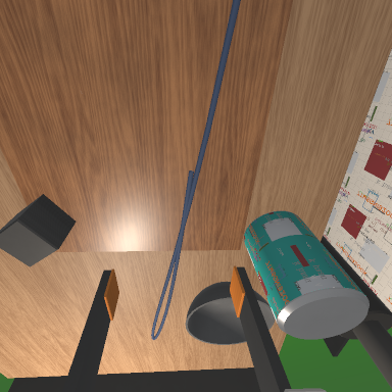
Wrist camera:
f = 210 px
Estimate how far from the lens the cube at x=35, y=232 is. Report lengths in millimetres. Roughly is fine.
190 mm
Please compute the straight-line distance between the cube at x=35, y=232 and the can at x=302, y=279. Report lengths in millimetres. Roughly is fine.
248 mm
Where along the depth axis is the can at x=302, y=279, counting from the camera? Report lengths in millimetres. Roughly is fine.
184 mm
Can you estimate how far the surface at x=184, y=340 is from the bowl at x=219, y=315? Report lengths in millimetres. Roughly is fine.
126 mm
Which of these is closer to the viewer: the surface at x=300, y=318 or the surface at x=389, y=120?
the surface at x=300, y=318
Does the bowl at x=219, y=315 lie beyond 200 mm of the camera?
yes
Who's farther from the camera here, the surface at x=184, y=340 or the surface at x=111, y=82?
the surface at x=184, y=340
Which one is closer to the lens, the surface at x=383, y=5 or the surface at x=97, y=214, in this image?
the surface at x=383, y=5
